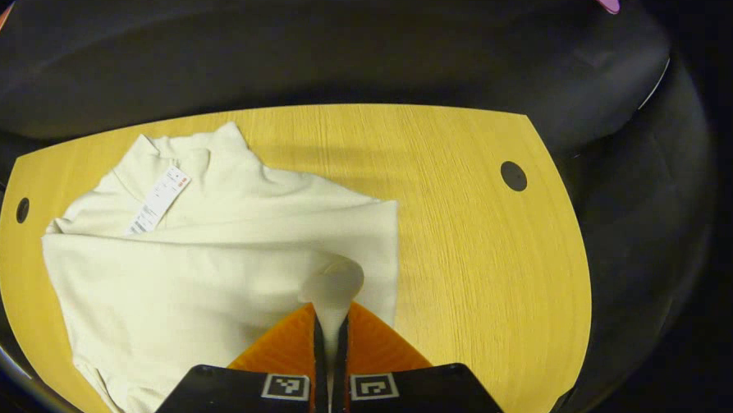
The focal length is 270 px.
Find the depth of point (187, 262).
21.1 centimetres

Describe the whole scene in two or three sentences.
A cream high-necked garment with a white tag near its collar lies on a yellowish tabletop with curved edges. A gripper with orange and black parts and two square markers reaches in from the bottom, with a pale, rounded object between its jaws. Dark, glossy black surfaces surround the tabletop.

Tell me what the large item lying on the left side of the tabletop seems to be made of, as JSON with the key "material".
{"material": "fabric"}

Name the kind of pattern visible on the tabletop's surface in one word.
Woodgrain

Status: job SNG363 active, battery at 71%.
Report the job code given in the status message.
The job code is SNG363.

